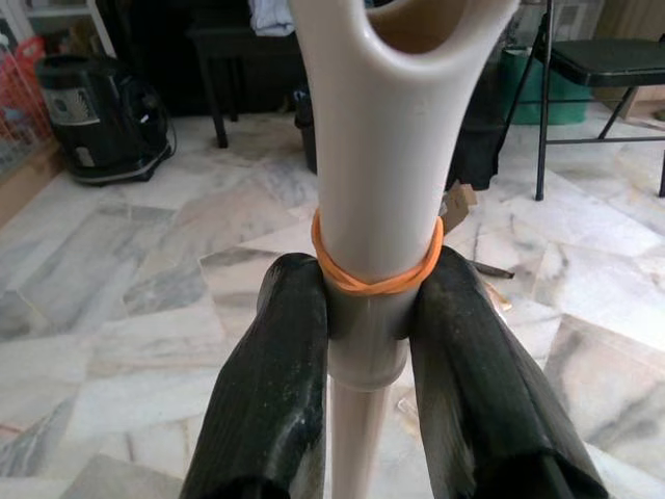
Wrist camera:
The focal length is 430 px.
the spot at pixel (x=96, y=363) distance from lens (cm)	97
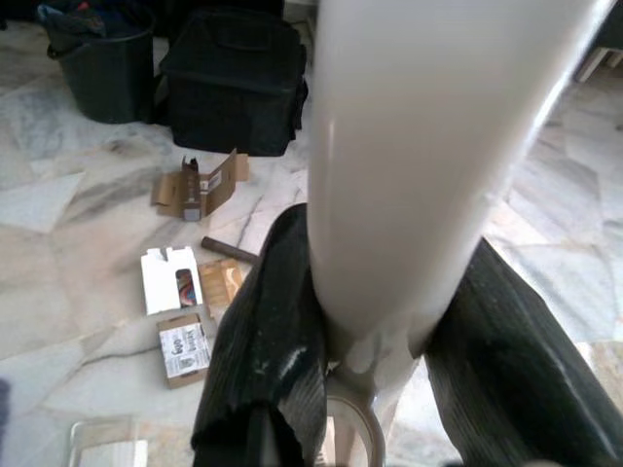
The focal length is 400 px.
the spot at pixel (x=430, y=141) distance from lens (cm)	6
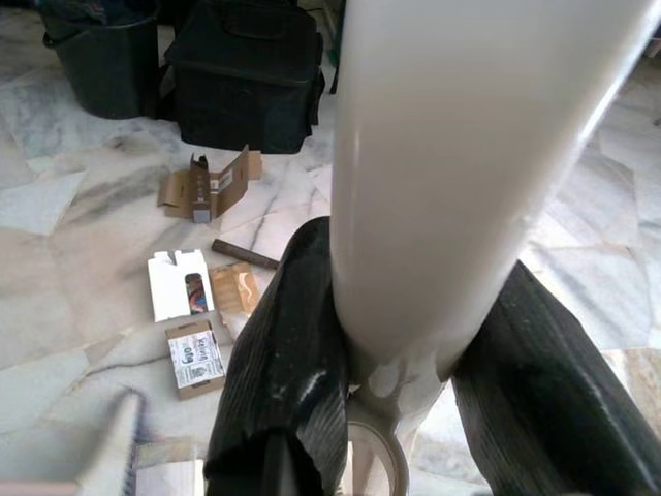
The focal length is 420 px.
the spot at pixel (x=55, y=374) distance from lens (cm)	75
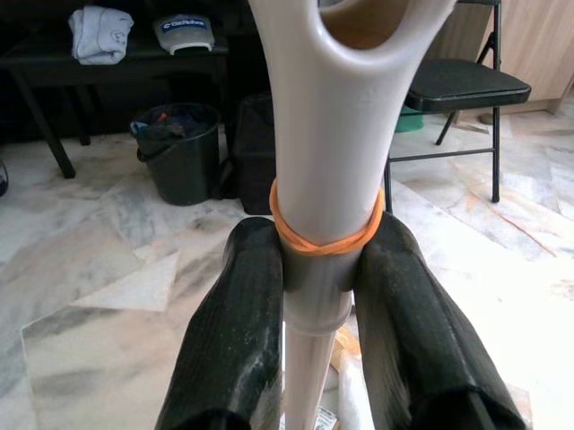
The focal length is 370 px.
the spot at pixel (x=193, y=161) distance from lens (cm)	117
